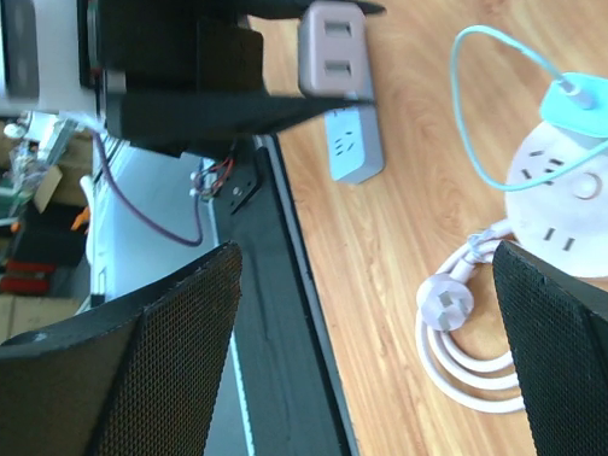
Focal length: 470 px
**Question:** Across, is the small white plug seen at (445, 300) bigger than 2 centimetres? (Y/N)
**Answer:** Y

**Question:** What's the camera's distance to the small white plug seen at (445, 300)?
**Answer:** 30.4 centimetres

